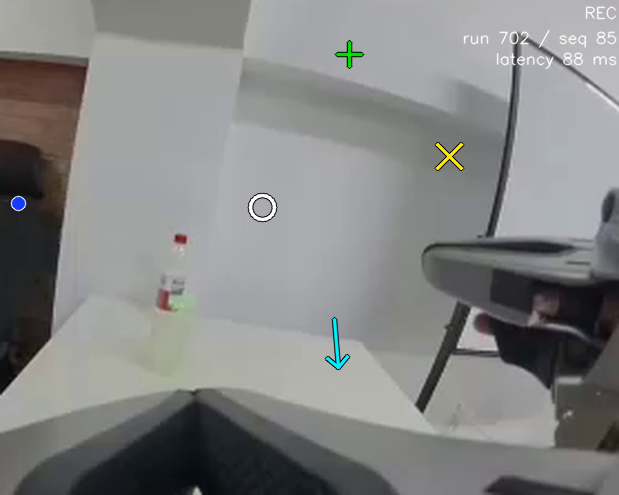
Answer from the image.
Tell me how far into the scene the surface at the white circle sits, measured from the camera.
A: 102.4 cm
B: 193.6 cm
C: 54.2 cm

A: 102.4 cm

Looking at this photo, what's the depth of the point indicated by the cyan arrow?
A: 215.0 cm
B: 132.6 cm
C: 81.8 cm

C: 81.8 cm

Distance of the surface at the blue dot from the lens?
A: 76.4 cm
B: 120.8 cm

A: 76.4 cm

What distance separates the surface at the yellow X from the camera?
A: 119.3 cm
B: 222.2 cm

A: 119.3 cm

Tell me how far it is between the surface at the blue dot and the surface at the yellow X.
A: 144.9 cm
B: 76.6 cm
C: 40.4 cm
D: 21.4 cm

A: 144.9 cm

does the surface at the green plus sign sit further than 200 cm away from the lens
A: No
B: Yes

A: No

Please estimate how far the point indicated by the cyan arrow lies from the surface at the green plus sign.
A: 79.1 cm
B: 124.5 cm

A: 79.1 cm

